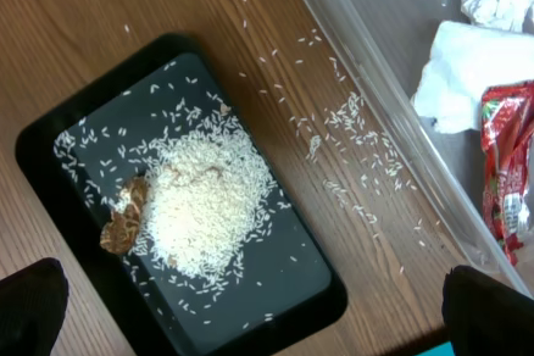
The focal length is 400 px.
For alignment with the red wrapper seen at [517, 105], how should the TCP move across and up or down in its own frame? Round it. Right by 0.20 metres, down by 0.03 metres.
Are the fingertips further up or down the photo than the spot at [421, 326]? Up.
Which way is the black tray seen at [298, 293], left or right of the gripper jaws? Right.
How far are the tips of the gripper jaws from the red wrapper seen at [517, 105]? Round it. 0.29 metres.
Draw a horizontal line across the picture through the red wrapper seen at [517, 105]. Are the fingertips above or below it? Below.
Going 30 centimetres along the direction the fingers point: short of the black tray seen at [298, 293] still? Nope.
